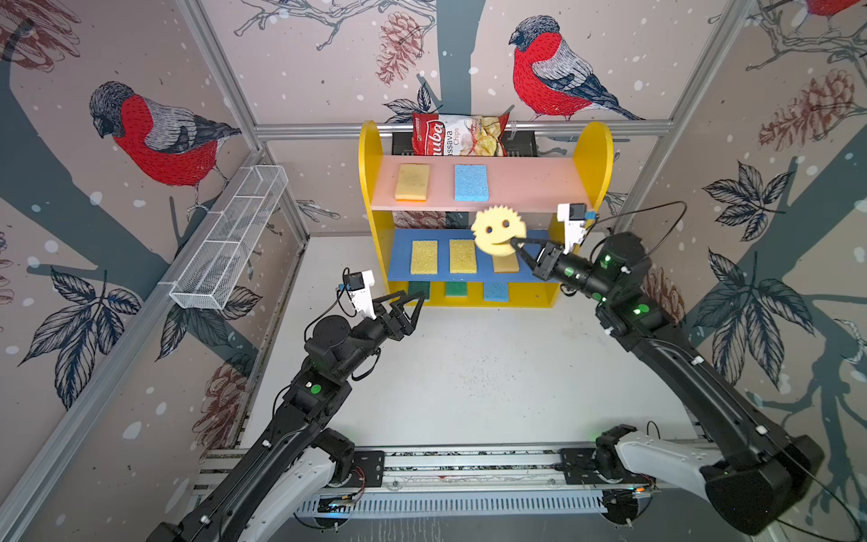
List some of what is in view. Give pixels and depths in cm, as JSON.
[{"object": "yellow sponge", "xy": [462, 255], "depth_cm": 95.8}]
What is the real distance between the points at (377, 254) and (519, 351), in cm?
48.3
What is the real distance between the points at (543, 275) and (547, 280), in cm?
1.0
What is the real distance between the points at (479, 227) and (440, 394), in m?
0.473
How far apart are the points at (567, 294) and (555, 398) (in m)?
0.362
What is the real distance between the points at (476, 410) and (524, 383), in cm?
14.8
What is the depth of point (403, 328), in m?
0.606
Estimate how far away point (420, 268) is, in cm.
92.8
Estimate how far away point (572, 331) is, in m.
0.979
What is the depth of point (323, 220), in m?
1.226
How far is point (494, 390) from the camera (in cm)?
86.9
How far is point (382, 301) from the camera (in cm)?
67.9
